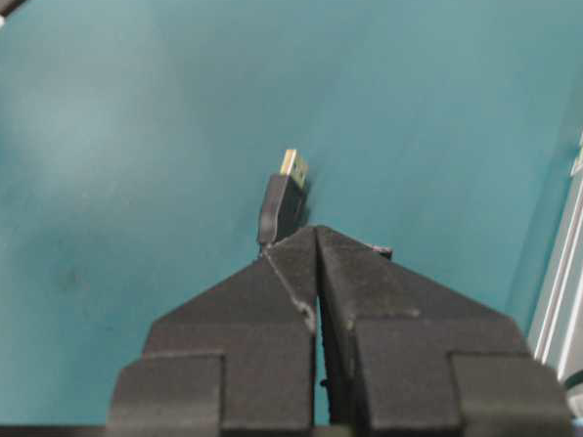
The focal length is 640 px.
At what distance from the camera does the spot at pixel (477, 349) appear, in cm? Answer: 7.4
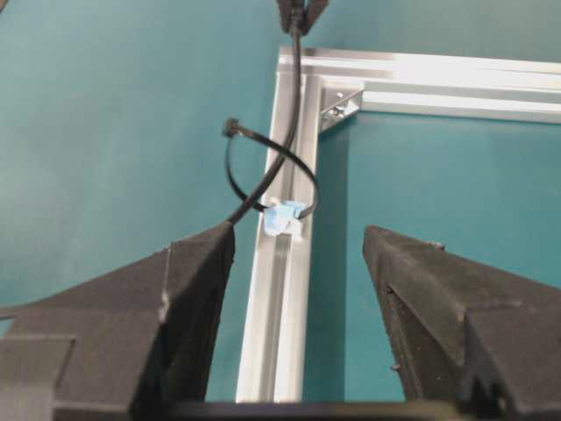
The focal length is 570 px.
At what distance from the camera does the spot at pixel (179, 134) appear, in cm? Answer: 41.1
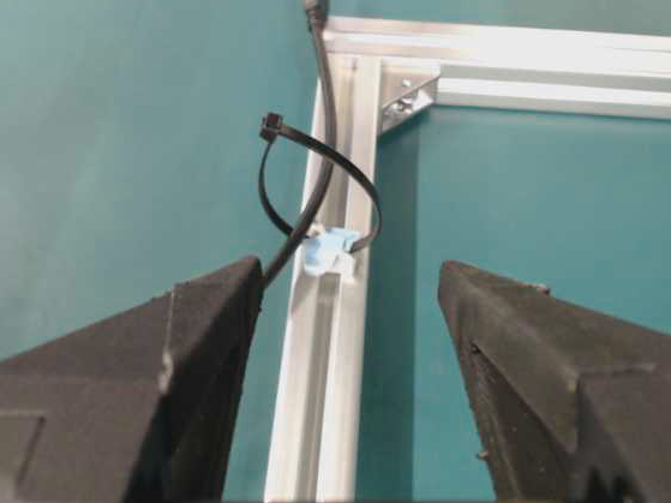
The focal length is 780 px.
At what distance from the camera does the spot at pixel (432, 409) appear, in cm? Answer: 30.2
